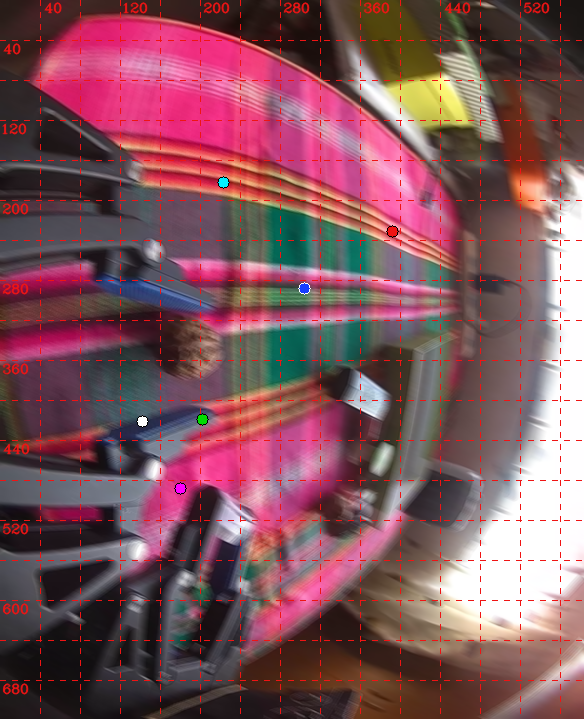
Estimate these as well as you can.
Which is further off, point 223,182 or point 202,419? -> point 223,182
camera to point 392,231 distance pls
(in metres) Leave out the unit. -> 0.244
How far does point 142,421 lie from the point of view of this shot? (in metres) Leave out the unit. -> 0.086
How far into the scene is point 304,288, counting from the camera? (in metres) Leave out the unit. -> 0.178
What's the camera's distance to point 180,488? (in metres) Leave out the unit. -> 0.142
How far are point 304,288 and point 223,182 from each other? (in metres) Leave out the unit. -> 0.086
